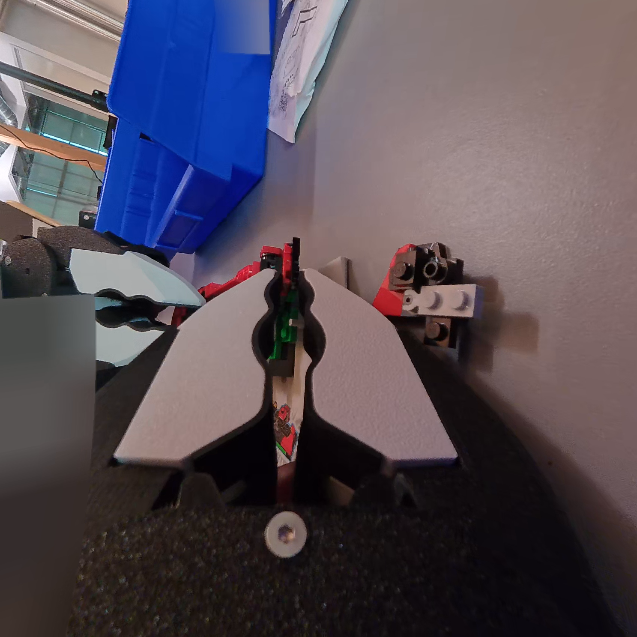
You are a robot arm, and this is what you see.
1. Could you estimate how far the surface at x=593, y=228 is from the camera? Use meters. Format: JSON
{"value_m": 0.079}
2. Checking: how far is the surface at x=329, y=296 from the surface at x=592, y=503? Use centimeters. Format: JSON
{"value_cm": 7.4}
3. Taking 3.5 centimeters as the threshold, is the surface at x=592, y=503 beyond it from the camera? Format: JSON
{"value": true}
